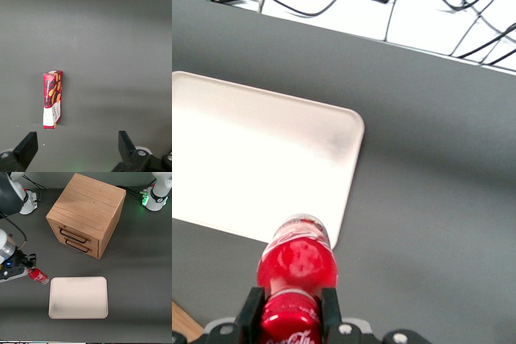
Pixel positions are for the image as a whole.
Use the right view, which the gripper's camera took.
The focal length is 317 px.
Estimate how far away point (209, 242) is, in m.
0.588
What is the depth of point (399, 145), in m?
0.563
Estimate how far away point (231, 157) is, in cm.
58.0
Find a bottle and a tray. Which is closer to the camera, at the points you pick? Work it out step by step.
Bottle: at (296, 262), depth ≈ 16.0 cm
Tray: at (247, 155), depth ≈ 57.8 cm
Compare the depths: 16.0 < 57.8
Closer: bottle
